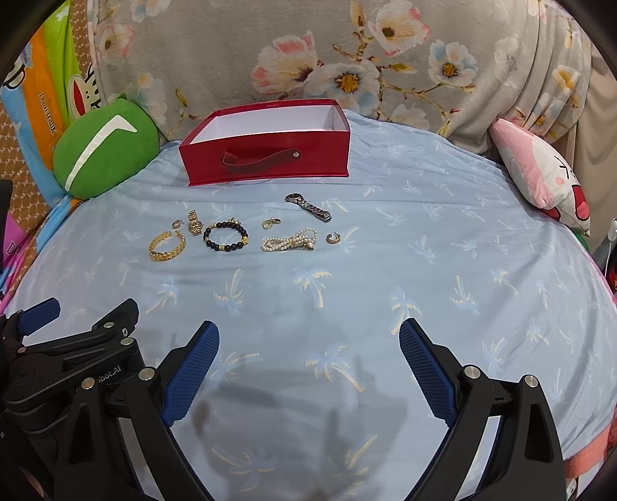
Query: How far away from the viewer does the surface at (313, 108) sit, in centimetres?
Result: 53.4 centimetres
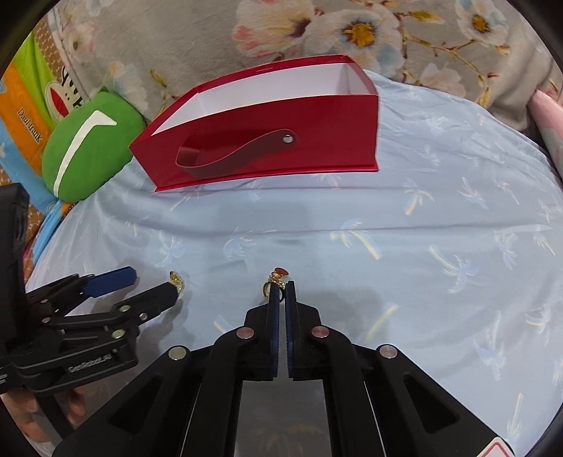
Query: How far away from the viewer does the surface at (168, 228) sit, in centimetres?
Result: 22.3 centimetres
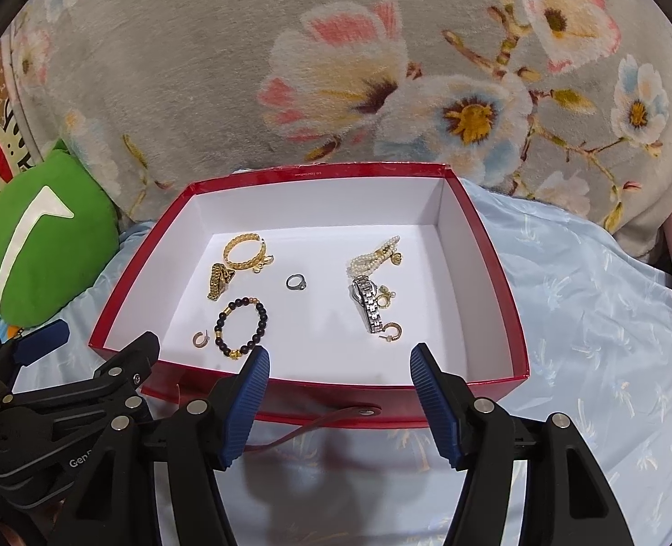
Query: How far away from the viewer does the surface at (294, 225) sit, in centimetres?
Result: 36.6 centimetres
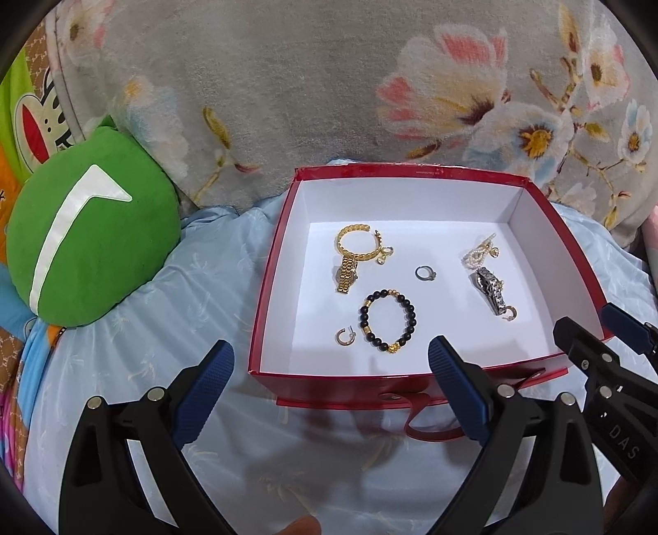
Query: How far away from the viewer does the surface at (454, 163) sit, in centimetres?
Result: 32.9 centimetres
